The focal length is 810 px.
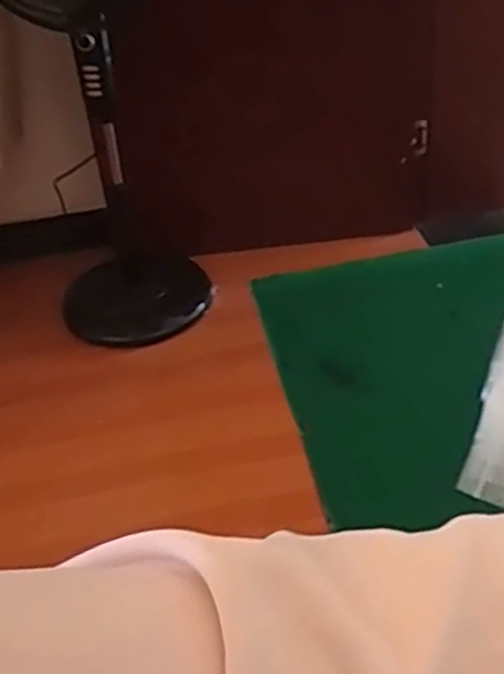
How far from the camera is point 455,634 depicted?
0.318 metres

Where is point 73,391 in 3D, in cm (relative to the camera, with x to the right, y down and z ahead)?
(-37.7, 11.2, 173.9)

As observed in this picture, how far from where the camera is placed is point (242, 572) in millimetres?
307

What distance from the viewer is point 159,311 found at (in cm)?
186.4

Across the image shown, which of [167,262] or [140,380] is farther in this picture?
[167,262]

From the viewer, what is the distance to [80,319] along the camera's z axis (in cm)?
187.9

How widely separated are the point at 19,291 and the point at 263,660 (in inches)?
72.04

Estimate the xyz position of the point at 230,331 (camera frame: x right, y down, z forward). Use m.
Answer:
(-0.049, -0.014, 1.872)

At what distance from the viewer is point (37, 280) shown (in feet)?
6.618

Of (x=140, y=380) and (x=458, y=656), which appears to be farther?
(x=140, y=380)

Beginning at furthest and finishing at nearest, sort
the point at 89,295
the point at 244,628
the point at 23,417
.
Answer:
the point at 89,295
the point at 23,417
the point at 244,628

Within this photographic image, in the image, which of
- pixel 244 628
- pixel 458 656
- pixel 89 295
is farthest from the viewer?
pixel 89 295

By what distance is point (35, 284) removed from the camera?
2007mm

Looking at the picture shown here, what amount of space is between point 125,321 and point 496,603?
157.5cm

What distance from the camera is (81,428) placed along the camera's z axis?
1.753 meters

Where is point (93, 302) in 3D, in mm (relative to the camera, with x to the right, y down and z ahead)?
(-367, -82, 1885)

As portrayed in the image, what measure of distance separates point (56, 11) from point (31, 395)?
2.581 feet

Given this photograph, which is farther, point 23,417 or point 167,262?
point 167,262

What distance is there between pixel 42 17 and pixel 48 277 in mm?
749

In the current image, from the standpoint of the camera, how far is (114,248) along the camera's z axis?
1.994 metres

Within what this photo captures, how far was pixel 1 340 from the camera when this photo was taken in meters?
1.857

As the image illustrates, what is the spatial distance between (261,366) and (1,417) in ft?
1.853
